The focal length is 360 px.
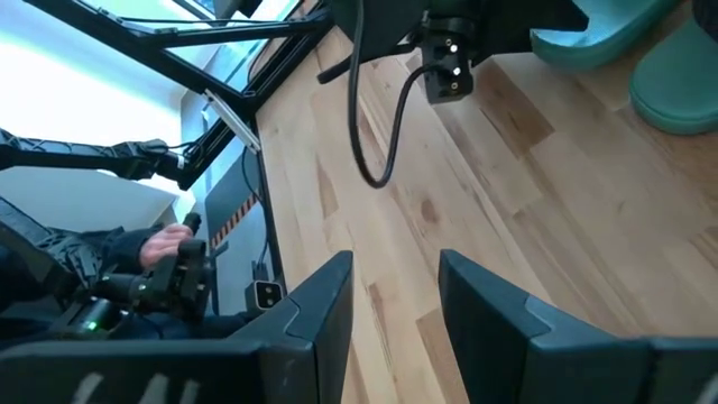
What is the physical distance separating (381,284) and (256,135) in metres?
0.465

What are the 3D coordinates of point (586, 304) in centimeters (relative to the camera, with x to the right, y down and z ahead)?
(18.0, 8.3, 29.6)

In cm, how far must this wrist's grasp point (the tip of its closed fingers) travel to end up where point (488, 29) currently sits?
26.0

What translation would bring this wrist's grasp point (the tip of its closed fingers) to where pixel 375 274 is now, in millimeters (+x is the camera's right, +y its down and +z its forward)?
(1, 68, 334)

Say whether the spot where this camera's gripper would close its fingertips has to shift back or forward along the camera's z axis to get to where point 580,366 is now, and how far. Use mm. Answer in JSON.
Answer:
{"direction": "back", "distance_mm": 62}

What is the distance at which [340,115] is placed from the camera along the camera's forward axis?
0.584 meters

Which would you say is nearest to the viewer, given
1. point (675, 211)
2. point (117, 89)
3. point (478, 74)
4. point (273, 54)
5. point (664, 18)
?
point (675, 211)

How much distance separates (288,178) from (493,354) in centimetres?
58.0

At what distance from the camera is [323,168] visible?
57.1 cm

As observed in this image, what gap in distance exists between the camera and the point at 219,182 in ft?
8.970

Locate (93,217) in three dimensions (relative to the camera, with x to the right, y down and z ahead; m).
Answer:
(-2.133, 0.107, 2.819)

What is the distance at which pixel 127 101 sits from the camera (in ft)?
10.468

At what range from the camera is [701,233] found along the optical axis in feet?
0.864

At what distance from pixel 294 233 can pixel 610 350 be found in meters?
0.548

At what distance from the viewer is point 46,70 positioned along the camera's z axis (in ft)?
9.041

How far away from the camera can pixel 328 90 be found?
2.064 feet

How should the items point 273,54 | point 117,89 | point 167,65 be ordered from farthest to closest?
1. point 117,89
2. point 273,54
3. point 167,65

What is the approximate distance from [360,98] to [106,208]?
10.145 feet

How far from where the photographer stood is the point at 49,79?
108.53 inches

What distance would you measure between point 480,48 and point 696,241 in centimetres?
21.9

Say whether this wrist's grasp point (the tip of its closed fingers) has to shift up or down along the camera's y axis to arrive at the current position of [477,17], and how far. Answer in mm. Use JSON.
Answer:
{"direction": "up", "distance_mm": 167}

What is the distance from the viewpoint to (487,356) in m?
0.074

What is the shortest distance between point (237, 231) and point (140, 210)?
129.6 cm

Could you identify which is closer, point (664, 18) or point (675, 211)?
point (675, 211)

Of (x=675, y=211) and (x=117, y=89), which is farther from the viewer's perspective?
(x=117, y=89)

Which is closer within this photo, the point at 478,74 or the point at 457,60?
the point at 457,60

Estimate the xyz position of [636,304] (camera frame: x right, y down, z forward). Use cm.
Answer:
(20.6, 7.7, 27.4)
